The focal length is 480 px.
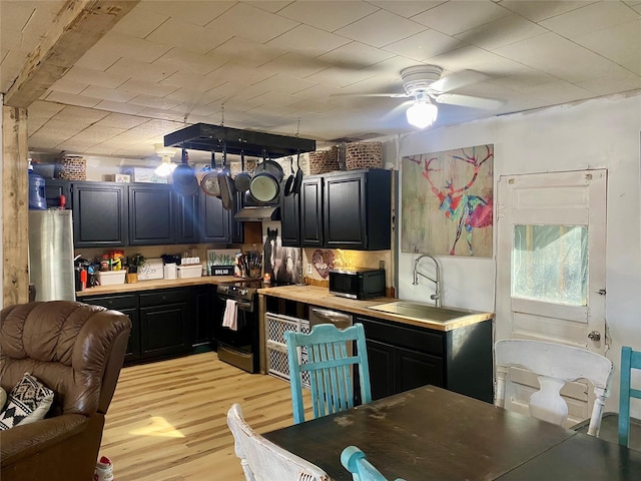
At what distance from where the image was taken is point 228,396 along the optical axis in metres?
4.37

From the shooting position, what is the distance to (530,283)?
3514 millimetres

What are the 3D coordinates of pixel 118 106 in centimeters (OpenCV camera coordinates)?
(-140, -93, 331)

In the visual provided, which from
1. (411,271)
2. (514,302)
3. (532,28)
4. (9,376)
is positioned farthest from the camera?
(411,271)

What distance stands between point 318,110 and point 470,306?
198 cm

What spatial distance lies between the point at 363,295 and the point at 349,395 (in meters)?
2.03

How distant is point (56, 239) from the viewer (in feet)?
12.9

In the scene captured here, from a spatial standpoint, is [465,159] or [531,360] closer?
[531,360]

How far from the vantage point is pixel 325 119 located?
375 centimetres

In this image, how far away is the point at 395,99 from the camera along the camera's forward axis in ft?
10.4

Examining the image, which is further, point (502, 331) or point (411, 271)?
point (411, 271)

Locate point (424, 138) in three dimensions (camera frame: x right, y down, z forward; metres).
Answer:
(0.92, -0.90, 4.23)

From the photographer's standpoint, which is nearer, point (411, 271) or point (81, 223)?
point (411, 271)

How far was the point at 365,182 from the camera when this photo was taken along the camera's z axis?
169 inches

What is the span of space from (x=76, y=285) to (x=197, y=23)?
4.05 m

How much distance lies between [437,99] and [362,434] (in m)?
2.18

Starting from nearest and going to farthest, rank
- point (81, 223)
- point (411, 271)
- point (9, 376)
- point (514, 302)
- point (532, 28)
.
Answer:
1. point (532, 28)
2. point (9, 376)
3. point (514, 302)
4. point (411, 271)
5. point (81, 223)

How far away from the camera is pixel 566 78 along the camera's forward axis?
2721 mm

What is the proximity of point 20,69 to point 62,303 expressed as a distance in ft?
4.32

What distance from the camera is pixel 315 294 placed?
15.5 feet

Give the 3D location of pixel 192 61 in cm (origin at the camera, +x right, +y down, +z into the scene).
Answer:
(-65, -91, 244)

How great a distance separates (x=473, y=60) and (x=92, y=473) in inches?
113

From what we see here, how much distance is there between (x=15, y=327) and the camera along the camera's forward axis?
2.71 meters
